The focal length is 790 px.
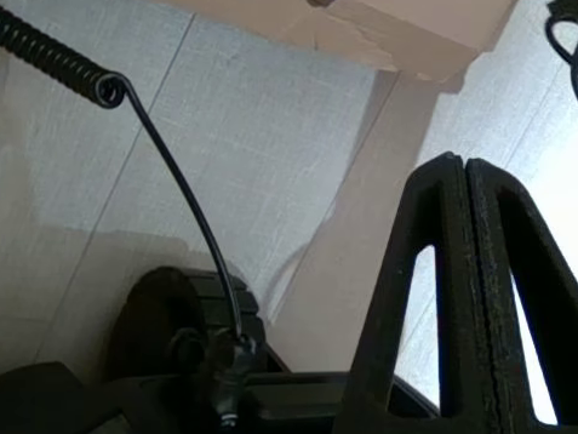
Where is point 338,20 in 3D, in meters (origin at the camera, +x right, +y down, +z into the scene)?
(0.032, -0.124, 0.497)

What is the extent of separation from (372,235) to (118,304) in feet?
0.84

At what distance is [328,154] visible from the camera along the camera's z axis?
73.1cm

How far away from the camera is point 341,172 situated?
747 millimetres

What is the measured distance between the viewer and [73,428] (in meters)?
0.47

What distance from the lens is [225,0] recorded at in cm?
45.8

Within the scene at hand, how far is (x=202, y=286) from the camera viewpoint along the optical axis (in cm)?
62.9

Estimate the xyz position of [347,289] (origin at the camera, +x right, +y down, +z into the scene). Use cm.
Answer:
(6.2, 7.5, 81.9)

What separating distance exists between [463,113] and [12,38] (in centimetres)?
44.7

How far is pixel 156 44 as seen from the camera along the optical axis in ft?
1.99

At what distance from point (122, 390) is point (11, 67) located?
240 millimetres

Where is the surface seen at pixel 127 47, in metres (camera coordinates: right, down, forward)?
(-0.116, -0.124, 0.598)

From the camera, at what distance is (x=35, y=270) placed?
647 millimetres

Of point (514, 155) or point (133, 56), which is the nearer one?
point (133, 56)

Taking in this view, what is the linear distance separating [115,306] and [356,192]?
0.805 ft

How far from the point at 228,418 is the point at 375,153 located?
1.168ft

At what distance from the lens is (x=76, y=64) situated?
49.5 centimetres

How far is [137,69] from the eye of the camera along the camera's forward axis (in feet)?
2.00

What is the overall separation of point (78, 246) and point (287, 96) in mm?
210
